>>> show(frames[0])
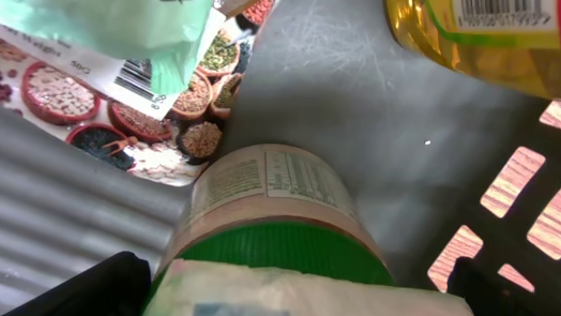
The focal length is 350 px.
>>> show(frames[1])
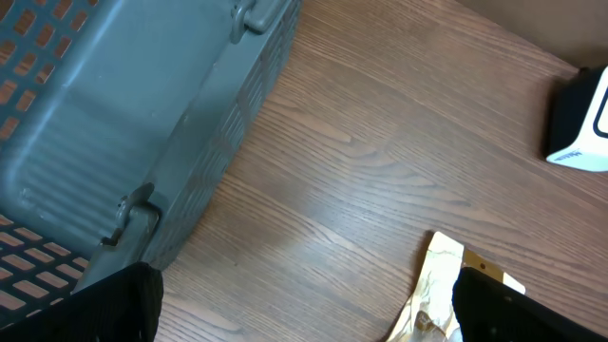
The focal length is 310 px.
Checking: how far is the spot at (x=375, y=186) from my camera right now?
Roughly 41.5 cm from the viewpoint.
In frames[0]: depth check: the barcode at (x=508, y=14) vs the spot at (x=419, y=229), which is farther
That would be the spot at (x=419, y=229).
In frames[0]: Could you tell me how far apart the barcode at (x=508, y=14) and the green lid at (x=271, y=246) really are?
Best guess: 6.9 cm.
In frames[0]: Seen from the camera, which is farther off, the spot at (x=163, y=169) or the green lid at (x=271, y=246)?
The spot at (x=163, y=169) sits farther back.
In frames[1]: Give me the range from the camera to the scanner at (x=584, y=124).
37.0 cm, roughly.
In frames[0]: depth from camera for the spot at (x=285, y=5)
That's 12.1 cm.
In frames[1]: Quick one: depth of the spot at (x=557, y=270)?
Around 42.1 cm.
